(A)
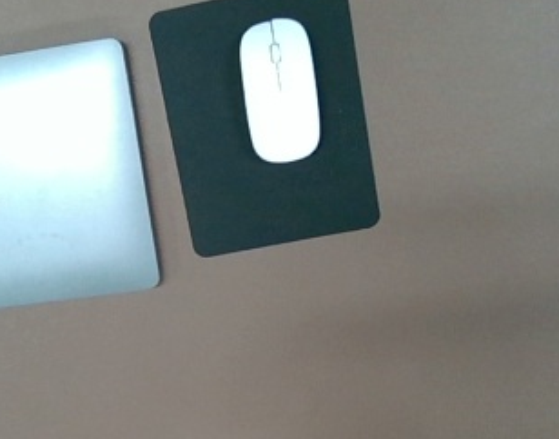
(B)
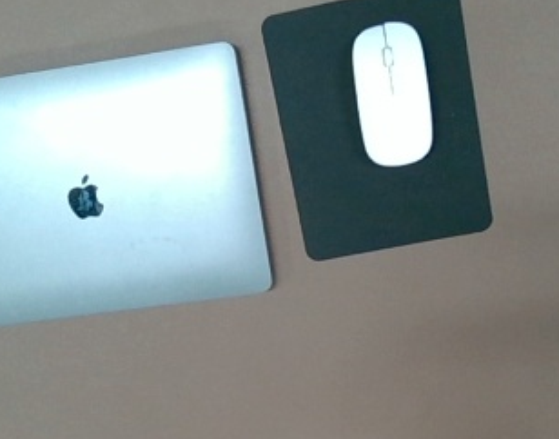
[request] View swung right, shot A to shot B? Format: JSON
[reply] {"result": "no"}
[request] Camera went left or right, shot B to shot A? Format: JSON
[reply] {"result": "right"}
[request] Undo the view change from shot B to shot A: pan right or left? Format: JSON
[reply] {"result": "left"}
